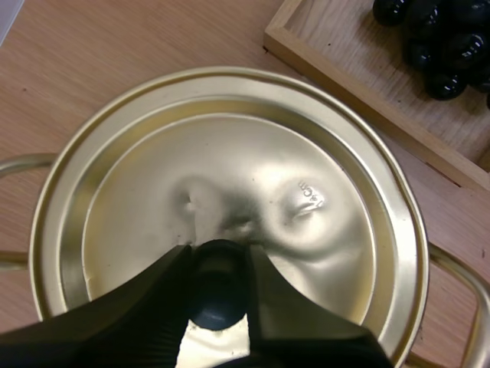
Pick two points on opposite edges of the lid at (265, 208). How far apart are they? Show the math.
Real size ≈ 16.3 cm
Edge pixels: (47, 180), (423, 230)
Apparent size = √((423 - 47)² + (230 - 180)²) = 379 px
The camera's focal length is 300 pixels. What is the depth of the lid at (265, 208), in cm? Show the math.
Distance from the camera = focal length × real size / apparent size = 300 × 16.3 / 379 = 12.9 cm
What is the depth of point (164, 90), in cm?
12.6
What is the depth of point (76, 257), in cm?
13.6
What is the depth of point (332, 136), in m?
0.13
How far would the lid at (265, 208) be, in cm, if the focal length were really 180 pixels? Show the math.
Distance from the camera = focal length × real size / apparent size = 180 × 16.3 / 379 = 7.7 cm
